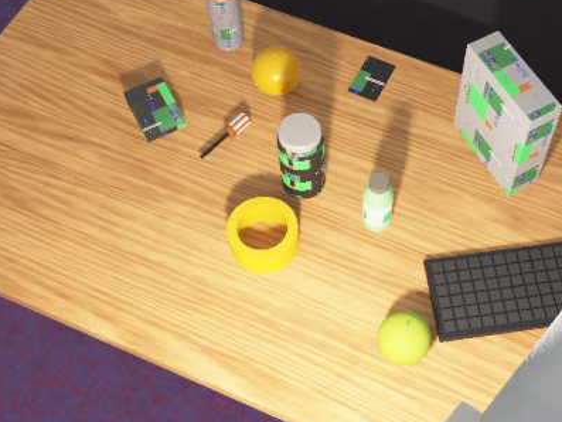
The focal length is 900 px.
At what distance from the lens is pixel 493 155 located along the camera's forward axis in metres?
1.38

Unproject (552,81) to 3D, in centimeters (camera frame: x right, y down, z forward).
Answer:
(54.7, -26.1, 176.0)

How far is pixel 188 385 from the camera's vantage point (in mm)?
2203

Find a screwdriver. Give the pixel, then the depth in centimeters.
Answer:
(231, 130), 147.0 centimeters

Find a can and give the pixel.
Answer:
(224, 14)

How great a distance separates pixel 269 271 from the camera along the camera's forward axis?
1.36 meters

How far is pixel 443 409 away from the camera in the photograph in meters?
1.24

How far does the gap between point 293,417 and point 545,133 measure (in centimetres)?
54.2

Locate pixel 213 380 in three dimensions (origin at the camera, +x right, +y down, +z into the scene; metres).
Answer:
(-0.095, 0.239, 1.289)

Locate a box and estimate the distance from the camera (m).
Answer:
(504, 112), 1.281 m

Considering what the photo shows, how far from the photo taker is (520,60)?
127.4cm

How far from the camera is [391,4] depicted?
1.80 metres

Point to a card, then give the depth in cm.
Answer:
(371, 78), 153.0 cm

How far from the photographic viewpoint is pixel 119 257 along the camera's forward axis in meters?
1.40

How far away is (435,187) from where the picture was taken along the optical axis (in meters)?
1.42

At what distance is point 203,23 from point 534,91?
0.64 metres
